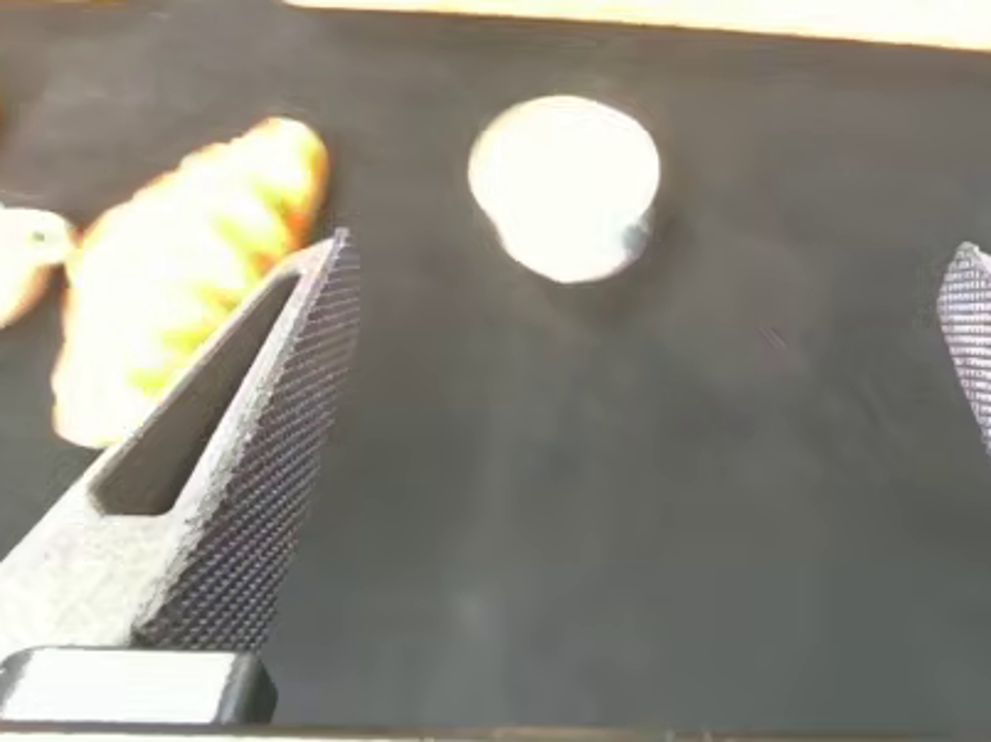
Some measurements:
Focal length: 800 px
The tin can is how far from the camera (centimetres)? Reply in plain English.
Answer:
The estimated depth of the tin can from the camera is 30.4cm.
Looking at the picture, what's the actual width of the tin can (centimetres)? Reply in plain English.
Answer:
In reality, the tin can is 7.0cm wide.
